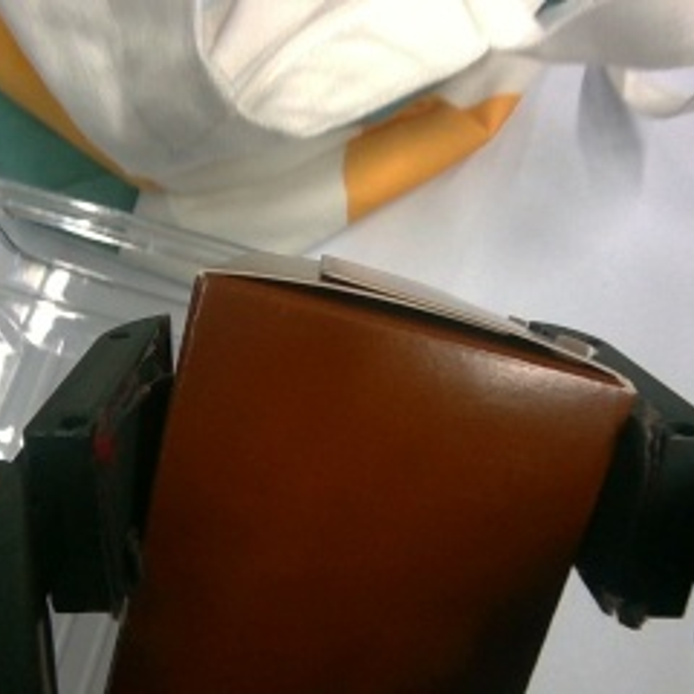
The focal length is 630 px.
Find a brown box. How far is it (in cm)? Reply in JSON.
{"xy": [394, 432], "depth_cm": 7.6}
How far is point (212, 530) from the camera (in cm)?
7.9
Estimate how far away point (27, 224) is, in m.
0.21
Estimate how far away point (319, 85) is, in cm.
14.0
